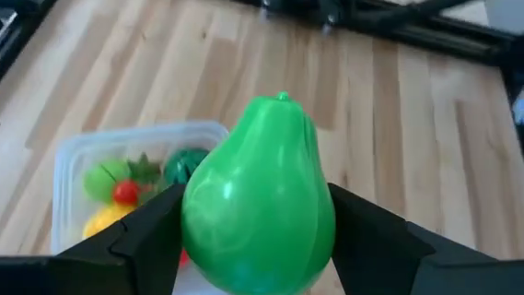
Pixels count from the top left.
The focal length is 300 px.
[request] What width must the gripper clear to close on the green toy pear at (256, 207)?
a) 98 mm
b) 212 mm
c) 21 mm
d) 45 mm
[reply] d)
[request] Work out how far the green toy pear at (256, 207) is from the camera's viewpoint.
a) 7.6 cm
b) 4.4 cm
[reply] a)
